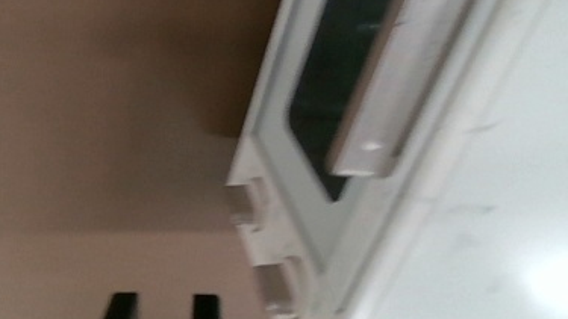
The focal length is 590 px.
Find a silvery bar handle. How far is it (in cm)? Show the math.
Position in the image: (424, 9)
Opposite edges: (391, 3), (458, 31)
Span in pixels = sqrt((458 - 391)**2 + (31 - 3)**2) = 73 px
True span ~ 2.8 cm
Depth = focal length * true span / span in pixels = 590 * 2.8 / 73 = 22.6 cm
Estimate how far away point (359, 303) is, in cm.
28.0
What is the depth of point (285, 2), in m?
0.389
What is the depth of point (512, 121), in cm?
23.2
